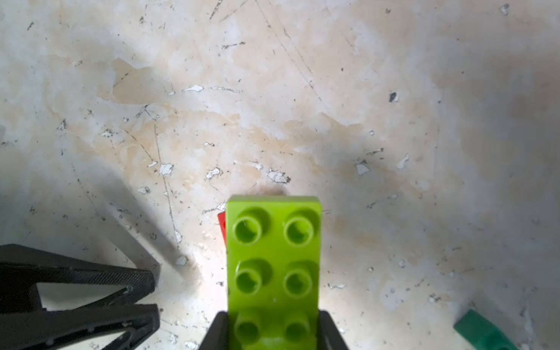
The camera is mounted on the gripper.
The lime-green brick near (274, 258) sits 0.08 meters from the camera.
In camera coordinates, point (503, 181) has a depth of 0.16 meters.
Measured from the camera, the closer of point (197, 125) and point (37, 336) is point (37, 336).
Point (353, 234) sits 0.16 meters from the camera.
